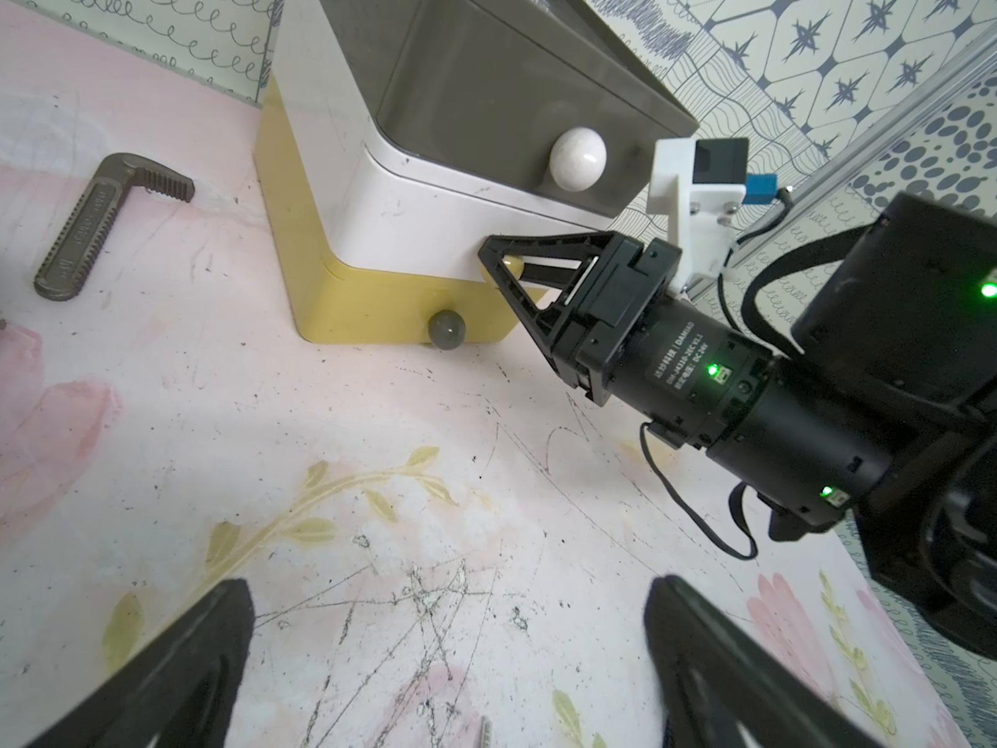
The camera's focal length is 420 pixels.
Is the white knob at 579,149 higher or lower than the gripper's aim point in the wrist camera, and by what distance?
up by 83 millimetres
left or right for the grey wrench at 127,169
left
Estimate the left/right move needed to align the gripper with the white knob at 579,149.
right by 66 millimetres
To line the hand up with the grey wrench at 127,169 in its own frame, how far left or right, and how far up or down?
left by 213 millimetres / up by 70 millimetres
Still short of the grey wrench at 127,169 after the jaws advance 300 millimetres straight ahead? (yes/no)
no
